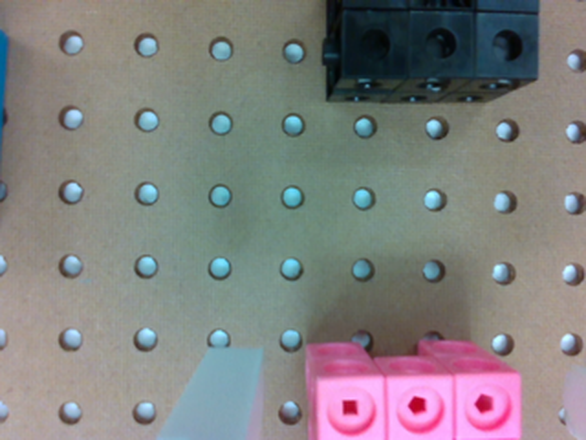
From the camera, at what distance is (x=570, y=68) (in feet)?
0.636

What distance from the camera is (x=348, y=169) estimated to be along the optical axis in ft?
0.622

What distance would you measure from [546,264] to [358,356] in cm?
7.5

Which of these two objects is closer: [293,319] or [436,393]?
[436,393]

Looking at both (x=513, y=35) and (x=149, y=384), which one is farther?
(x=149, y=384)

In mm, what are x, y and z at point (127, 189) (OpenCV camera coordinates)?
(-55, -10, 187)

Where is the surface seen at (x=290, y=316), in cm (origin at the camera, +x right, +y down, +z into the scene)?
(-0.1, 3.3, 19.0)

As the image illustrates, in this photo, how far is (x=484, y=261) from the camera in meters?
0.193

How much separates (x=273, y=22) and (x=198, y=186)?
6.0cm

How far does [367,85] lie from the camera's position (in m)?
0.161

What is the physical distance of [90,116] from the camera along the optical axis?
18.6 centimetres

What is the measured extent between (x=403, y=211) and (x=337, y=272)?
3.0cm

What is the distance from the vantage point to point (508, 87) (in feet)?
0.543

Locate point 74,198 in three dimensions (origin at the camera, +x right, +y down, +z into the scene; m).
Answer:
(-0.073, -0.007, 0.188)

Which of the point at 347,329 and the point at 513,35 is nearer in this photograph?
the point at 513,35

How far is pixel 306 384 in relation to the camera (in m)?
0.185

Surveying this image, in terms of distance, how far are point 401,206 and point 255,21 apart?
0.259 ft

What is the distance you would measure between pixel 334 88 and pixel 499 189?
69 mm

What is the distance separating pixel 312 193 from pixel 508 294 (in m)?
0.076

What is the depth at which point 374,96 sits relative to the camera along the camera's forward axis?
178mm

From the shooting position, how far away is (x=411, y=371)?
6.35 inches
